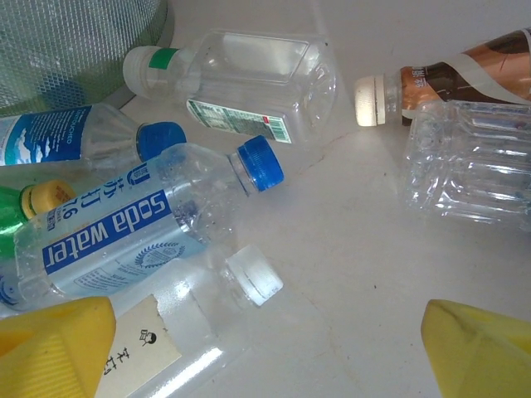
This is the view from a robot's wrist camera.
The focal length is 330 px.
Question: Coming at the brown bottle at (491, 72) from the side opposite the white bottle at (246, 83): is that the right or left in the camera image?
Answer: right

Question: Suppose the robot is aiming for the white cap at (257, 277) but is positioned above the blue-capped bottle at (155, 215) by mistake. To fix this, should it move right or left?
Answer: right

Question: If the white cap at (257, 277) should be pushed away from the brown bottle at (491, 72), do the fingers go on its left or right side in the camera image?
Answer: right

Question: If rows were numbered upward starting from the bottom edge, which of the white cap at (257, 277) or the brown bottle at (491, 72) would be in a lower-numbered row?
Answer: the white cap

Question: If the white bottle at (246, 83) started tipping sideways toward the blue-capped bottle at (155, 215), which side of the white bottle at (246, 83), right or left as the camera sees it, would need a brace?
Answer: left

